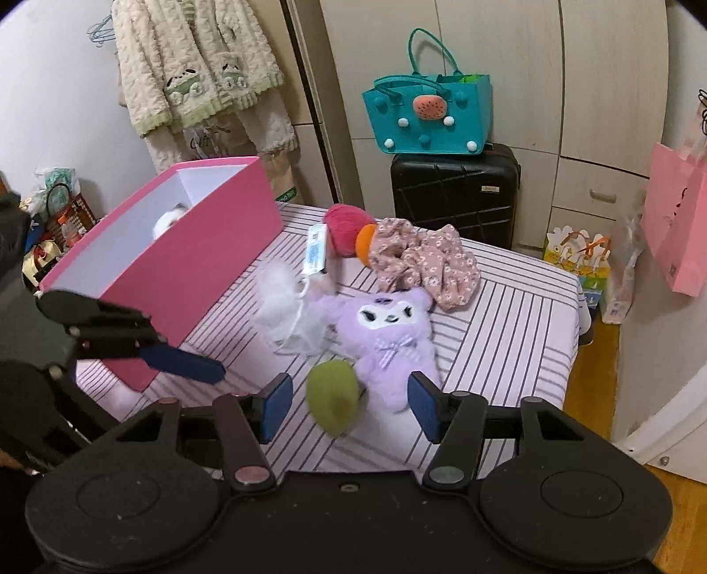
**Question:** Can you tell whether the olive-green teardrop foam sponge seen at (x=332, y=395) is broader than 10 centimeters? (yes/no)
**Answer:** No

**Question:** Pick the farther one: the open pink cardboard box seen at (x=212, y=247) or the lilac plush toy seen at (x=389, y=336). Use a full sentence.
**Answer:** Of the open pink cardboard box seen at (x=212, y=247) and the lilac plush toy seen at (x=389, y=336), the camera is farther from the open pink cardboard box.

